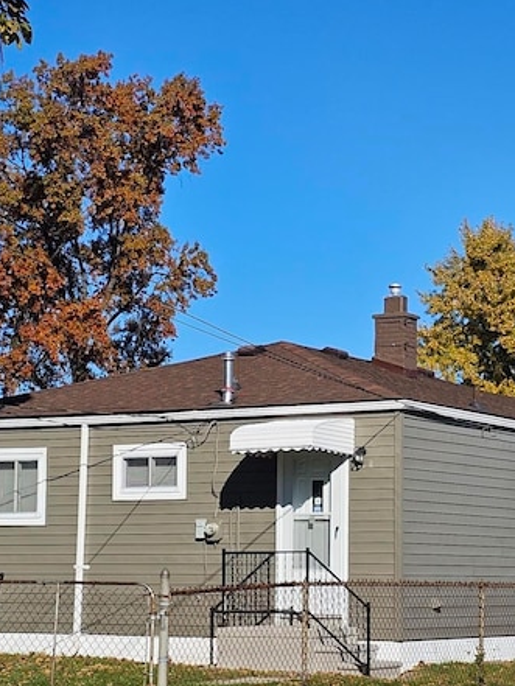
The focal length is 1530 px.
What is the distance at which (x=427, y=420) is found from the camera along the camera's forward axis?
73.1 feet

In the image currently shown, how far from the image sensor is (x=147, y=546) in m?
23.4

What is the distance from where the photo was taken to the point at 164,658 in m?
12.7

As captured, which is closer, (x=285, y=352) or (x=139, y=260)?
(x=285, y=352)

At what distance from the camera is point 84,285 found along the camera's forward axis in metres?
41.9

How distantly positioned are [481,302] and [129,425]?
3081 centimetres

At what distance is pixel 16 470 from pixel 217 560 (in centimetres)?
406

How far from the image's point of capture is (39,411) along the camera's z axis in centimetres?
2471

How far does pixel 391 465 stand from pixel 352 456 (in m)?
0.58

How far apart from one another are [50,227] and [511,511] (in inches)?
812

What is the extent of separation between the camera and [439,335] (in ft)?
174

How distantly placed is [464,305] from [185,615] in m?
31.8

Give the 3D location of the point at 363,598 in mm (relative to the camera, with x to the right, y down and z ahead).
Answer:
(1497, 3610, 21629)

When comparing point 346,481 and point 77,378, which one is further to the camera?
point 77,378

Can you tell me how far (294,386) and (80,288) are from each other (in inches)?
760

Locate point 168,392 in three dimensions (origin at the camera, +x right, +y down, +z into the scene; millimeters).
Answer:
(-1427, 803, 24734)

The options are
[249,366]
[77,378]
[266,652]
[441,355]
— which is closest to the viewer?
[266,652]

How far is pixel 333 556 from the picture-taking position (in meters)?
22.0

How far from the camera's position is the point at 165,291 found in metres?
42.3

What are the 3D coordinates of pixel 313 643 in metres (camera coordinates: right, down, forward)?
(0.78, 4.18, 21.26)

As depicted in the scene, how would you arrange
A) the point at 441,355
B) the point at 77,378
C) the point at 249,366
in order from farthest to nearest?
the point at 441,355
the point at 77,378
the point at 249,366

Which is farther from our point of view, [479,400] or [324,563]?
[479,400]

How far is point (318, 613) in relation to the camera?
2181 cm
